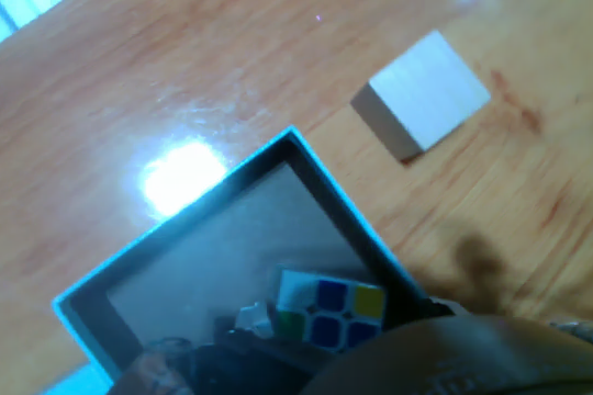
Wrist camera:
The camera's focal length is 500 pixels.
Operator: If this image had been mistakenly mirrored left-to-right, on which side of the multicoloured puzzle cube @ (328,306) would the block @ (421,97) appear, right or left?
[A] left
[B] right
Robot: A
Operator: If a bug swapped left and right in a detector, which object would it wrongly call the left one, the block @ (421,97) or the multicoloured puzzle cube @ (328,306)?
[A] the multicoloured puzzle cube
[B] the block
Robot: B
